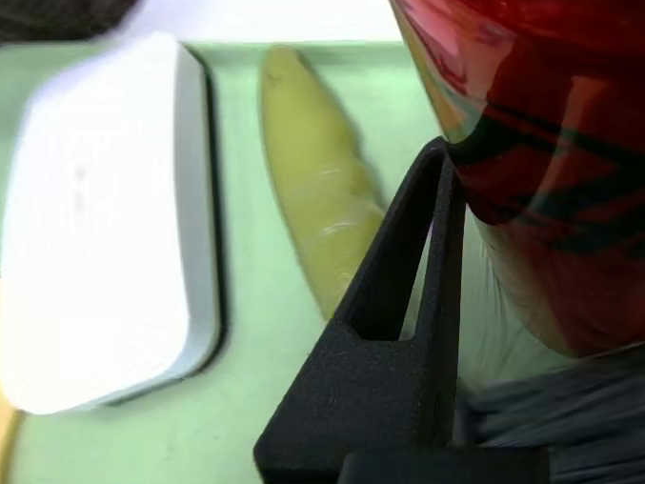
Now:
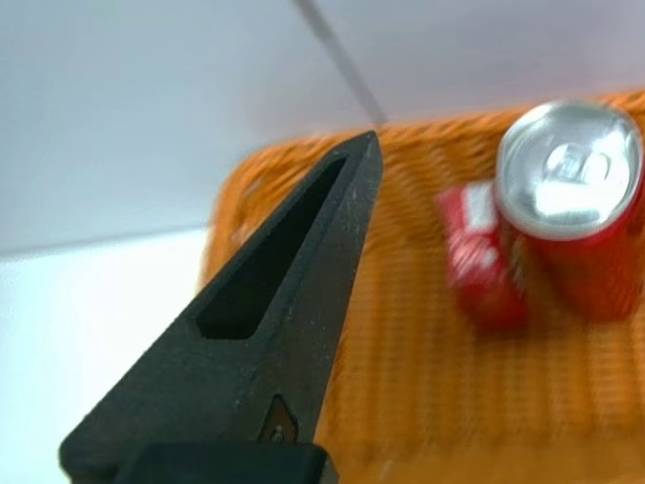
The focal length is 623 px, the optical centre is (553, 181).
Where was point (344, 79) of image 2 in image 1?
out of view
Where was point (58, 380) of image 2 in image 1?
out of view
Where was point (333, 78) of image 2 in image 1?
out of view
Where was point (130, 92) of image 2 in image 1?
out of view
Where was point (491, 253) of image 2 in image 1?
out of view
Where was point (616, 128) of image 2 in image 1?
out of view
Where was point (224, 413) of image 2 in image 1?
on the gripper
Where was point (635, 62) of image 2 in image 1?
out of view
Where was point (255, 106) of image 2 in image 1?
out of view
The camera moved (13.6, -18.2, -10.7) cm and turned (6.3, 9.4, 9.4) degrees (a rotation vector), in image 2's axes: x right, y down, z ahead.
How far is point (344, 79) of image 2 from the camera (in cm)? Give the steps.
In image 1: out of view, so can't triangulate
Estimated depth ≈ 30.8 cm
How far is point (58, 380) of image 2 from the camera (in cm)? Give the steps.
In image 1: out of view, so can't triangulate
Estimated depth ≈ 39.7 cm
